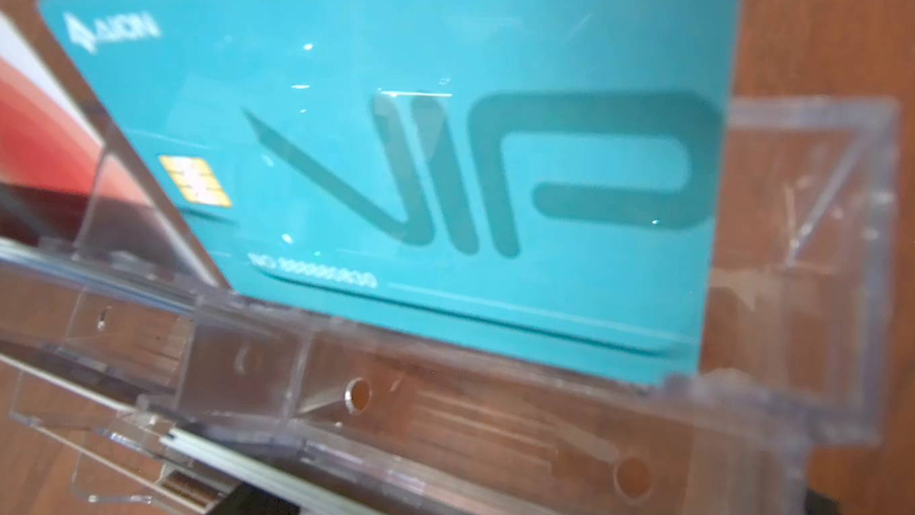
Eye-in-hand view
Lining my fingers up with the blue VIP credit card located at (424,120) takes a sideways move of 1.2 centimetres left.
In the gripper's camera frame, the direction toward the blue VIP credit card located at (424,120) is up.
